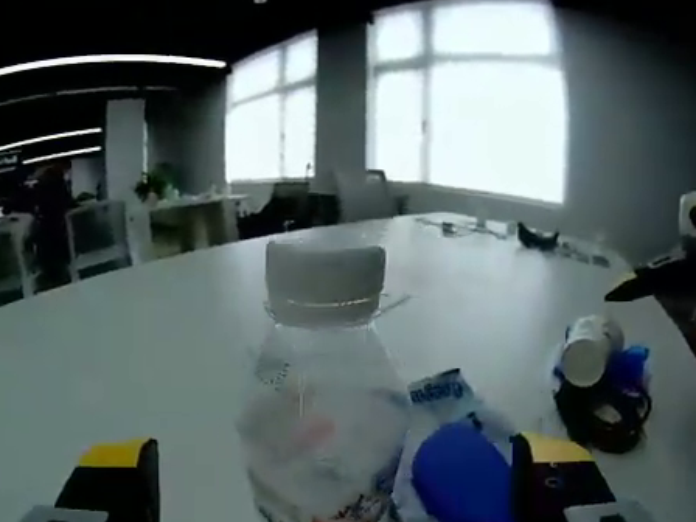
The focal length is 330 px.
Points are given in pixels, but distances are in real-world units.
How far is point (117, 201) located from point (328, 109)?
2252 millimetres

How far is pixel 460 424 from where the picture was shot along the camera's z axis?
233 mm

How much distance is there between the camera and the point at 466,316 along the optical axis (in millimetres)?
479

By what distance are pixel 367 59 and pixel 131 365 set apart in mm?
3239

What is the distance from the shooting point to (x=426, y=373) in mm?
331

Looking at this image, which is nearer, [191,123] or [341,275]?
[341,275]

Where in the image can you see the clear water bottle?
(322, 418)

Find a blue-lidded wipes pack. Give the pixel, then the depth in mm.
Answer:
(457, 488), 169 mm

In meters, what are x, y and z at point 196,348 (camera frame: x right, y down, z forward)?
(-0.182, 0.103, 0.357)

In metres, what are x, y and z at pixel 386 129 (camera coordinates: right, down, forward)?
(0.357, -1.205, 2.847)

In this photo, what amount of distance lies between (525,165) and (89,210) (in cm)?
294.3

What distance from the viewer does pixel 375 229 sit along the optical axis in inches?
48.29

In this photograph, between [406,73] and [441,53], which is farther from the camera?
[406,73]

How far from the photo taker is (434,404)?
25.8 cm

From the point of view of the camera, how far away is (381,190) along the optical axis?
1.779 metres

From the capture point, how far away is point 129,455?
0.070 metres

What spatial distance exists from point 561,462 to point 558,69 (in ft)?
9.027

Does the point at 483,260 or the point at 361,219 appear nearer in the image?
the point at 483,260

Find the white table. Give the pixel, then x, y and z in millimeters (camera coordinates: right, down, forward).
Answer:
(107, 372), at (-272, 118, 286)

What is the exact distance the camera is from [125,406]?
0.782 feet
